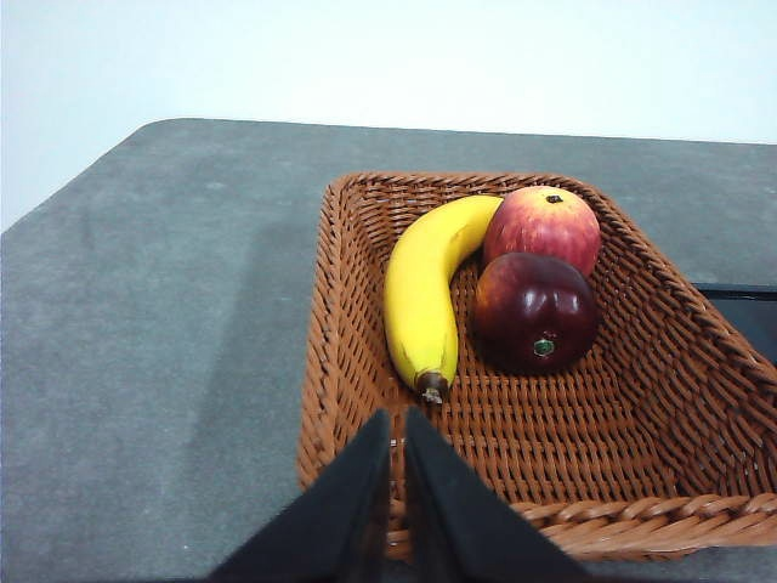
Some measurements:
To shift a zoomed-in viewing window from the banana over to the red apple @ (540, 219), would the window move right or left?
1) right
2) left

1

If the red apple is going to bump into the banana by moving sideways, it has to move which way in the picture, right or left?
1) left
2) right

1

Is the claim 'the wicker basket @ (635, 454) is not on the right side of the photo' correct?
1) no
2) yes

1

